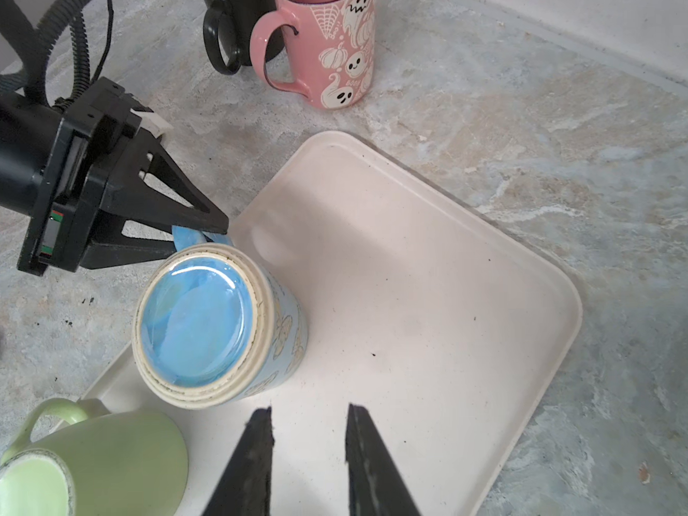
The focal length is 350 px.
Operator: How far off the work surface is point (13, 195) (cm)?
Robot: 16.0 centimeters.
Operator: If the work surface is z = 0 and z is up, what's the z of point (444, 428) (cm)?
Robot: 0.0 centimeters.
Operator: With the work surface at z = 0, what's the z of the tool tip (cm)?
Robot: 19.5 centimeters.
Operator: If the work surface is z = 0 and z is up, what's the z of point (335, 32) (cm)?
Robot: 9.3 centimeters.
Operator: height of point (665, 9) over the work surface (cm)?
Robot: 3.3 centimeters.
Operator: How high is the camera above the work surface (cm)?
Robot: 30.1 centimeters.
